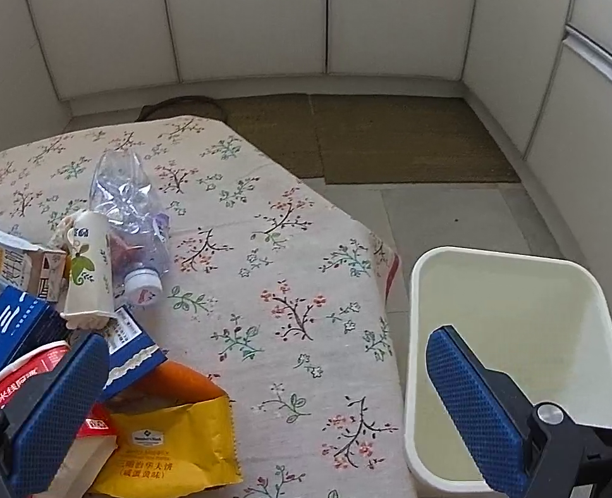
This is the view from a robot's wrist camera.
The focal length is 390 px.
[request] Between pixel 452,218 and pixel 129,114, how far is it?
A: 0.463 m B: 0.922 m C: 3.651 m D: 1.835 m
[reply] B
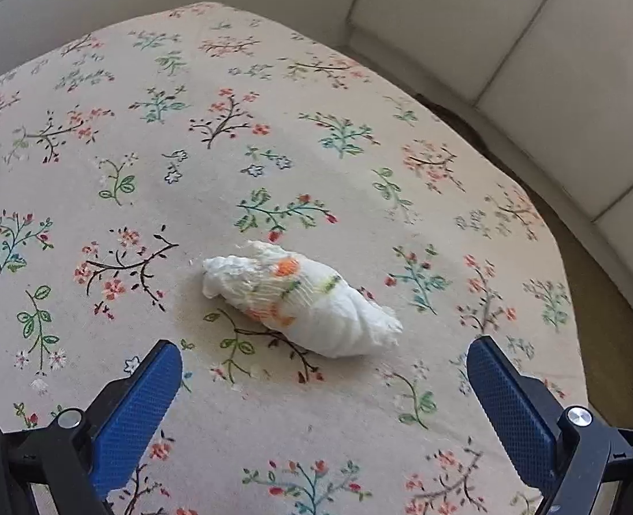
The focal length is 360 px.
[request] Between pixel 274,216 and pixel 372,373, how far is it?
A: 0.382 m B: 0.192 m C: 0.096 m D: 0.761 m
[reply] C
